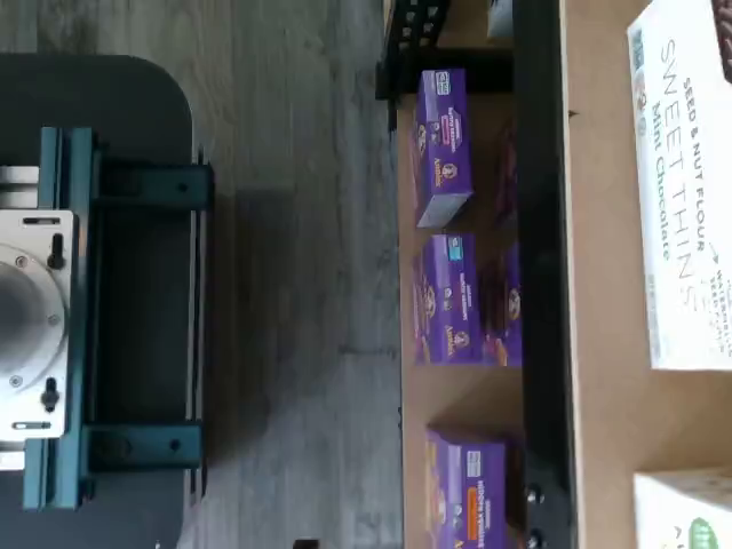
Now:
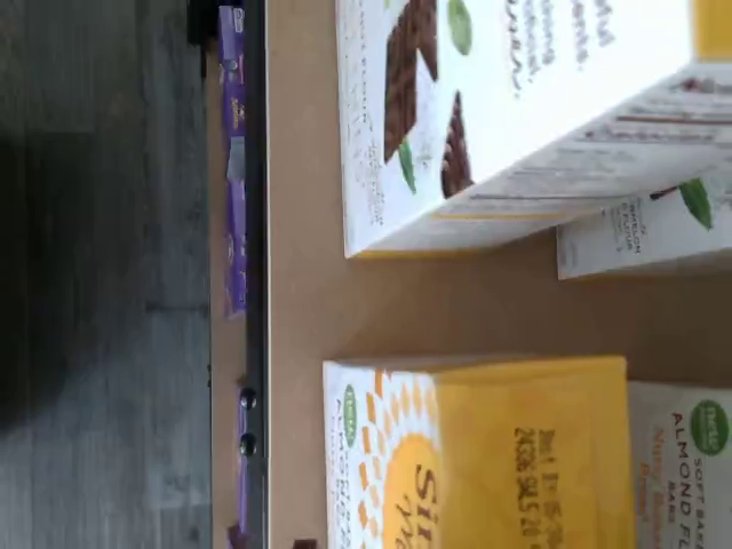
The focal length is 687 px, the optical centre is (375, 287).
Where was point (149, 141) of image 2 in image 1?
[341, 193]
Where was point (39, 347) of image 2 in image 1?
[247, 386]
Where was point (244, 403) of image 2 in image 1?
[532, 495]
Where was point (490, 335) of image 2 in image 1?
out of view
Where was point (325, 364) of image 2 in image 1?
[637, 477]
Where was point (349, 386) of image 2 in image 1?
[700, 519]
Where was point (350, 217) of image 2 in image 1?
[664, 332]
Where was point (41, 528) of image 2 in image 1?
out of view
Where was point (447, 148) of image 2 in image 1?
out of view
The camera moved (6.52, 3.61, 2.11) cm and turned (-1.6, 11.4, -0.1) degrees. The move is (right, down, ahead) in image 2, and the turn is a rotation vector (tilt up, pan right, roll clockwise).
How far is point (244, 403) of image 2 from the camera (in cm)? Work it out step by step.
Match in image 1: (532, 495)
Lens distortion: small
With the camera's turn undone = (532, 495) rotated by (1.6, -11.4, 0.1) degrees = (392, 469)
Disparity in x = 392 - 244 = 148 px
Pixels from centre = 392 - 375 = 17 px
Depth = (focal length * move right - pixels from centre * move ahead) / disparity = (687 * 6.52 - 17 * 2.11) / 148 = (4479.24 - 35.87) / 148 = 4443.37 / 148 = 30.0 cm
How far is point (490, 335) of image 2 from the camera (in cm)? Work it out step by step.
Match in image 1: out of view, so can't triangulate
Depth by eye: about 28.6 cm
